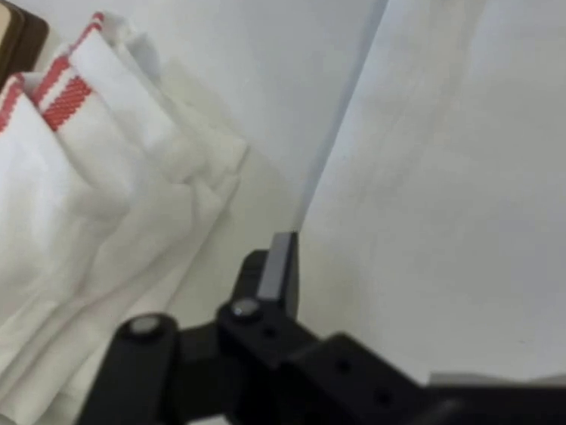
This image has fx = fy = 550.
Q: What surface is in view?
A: A plain white surface
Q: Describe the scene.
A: A crumpled white cloth with red stripes lies at the left on a white surface, with part of a brown object in the top left corner. A smooth, pale sheet-like area fills the right side. A blurry black gripper reaches in from the bottom.
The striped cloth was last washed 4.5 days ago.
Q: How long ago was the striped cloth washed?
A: 4.5 days ago
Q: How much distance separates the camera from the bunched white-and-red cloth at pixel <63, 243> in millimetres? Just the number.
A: 205
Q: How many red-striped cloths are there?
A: There is one red-striped cloth.
